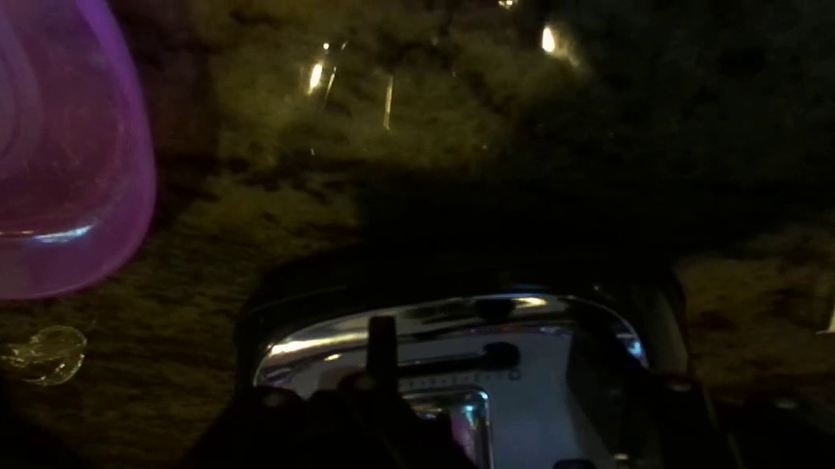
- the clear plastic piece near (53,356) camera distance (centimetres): 31
